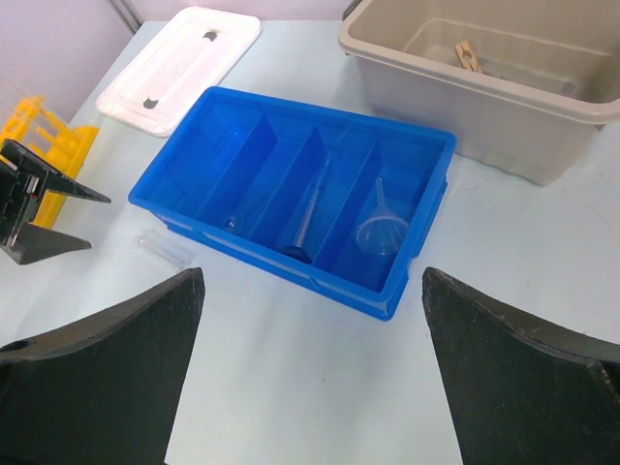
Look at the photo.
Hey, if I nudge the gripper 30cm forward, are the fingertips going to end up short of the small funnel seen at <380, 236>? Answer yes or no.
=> No
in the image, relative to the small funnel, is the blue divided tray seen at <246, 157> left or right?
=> Left
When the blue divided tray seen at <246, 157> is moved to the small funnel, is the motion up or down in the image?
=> Down
